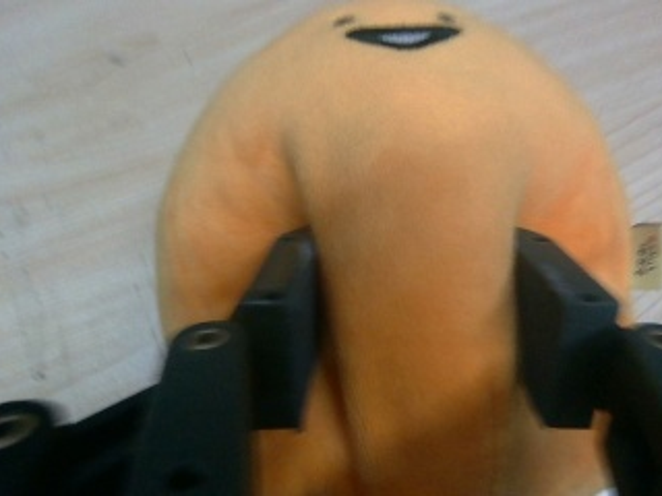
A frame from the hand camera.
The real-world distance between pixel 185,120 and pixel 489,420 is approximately eighteen centimetres.
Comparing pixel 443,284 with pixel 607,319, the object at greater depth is pixel 443,284.
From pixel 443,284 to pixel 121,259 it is fourteen centimetres.
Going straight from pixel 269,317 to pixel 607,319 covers five centimetres.
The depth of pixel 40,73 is twenty-three centimetres.
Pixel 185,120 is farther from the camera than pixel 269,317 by thirteen centimetres.
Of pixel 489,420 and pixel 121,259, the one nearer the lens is pixel 489,420.
